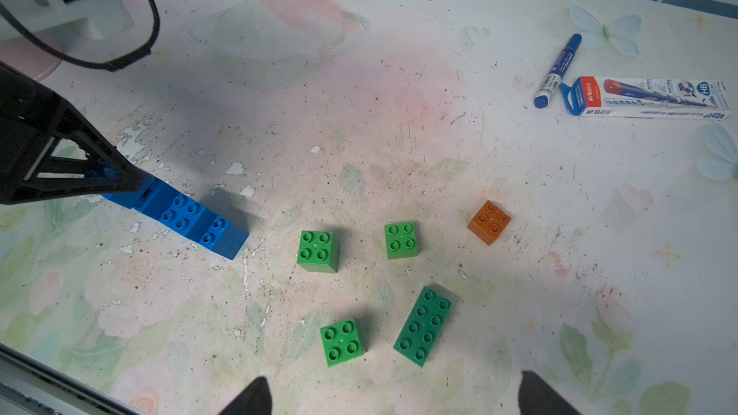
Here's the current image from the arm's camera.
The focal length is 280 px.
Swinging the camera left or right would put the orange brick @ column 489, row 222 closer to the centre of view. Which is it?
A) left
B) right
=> B) right
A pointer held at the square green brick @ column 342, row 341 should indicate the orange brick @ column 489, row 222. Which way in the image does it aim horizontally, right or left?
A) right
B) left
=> A) right
